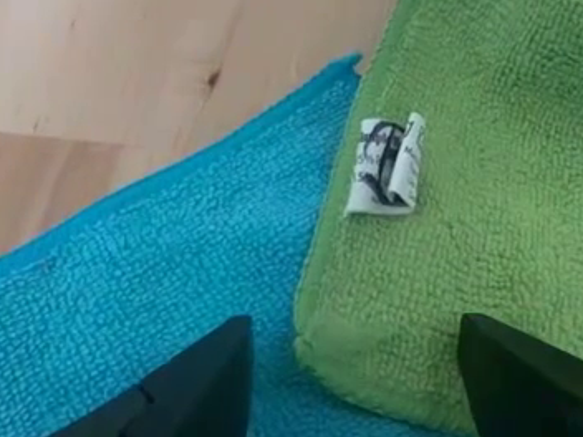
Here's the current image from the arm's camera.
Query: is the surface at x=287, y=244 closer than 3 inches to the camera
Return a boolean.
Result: False
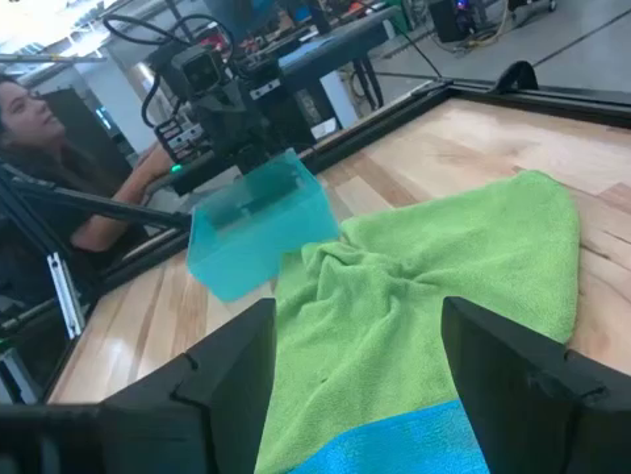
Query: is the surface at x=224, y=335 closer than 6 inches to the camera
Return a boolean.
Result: True
